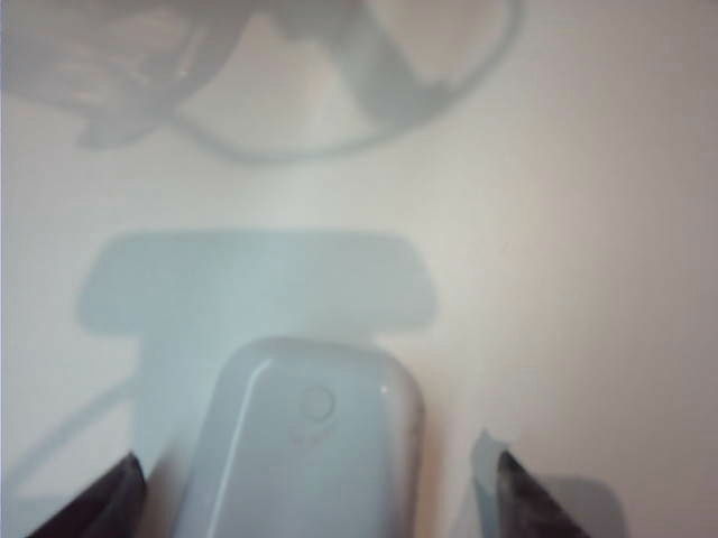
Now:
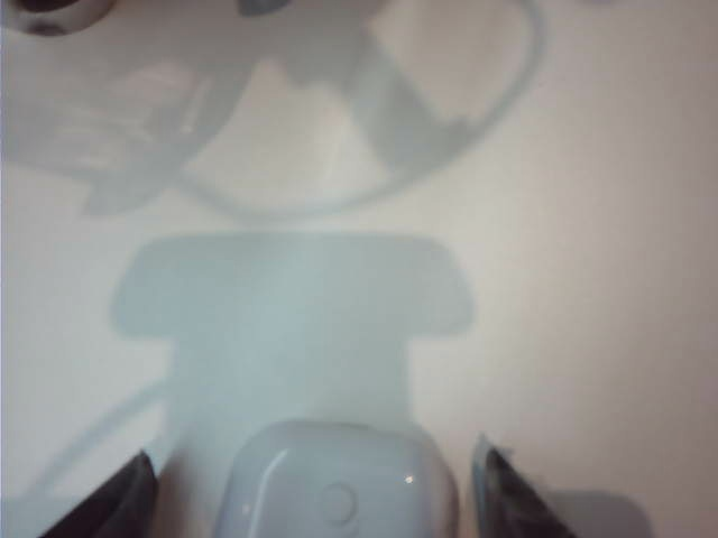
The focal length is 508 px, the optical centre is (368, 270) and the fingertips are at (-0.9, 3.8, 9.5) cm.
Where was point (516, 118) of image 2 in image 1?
[492, 88]
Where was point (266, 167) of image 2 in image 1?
[256, 116]
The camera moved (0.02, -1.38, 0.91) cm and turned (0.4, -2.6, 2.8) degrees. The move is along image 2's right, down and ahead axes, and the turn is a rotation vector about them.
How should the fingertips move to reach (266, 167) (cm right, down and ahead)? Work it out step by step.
Same point in image 1: (256, 116)
Lens distortion: small
Corrected for the turn = (256, 116) rotated by (-0.4, 2.6, -2.8) degrees = (273, 126)
Shift in y = 126 - 167 = -41 px
Pixels from centre = 126 - 270 = -144 px
Depth = (focal length * move down - pixels from centre * move ahead) / shift = (508 * (-1.38) - (-144) * 0.91) / (-41) = (-701.04 - (-131.04)) / (-41) = -570 / (-41) = 13.9 cm
Right of the camera = (x - centre x) * depth / focal length = (266 - 368) * 13.9 / 508 = -2.8 cm
Down from the camera = (y - centre y) * depth / focal length = (167 - 270) * 13.9 / 508 = -2.8 cm
Offset = (right, down, depth) - fingertips = (-2.8, -2.8, 13.9) - (-0.9, 3.8, 9.5) = (-1.9, -6.6, 4.4) cm
Would closing now pinch that exact spot? no
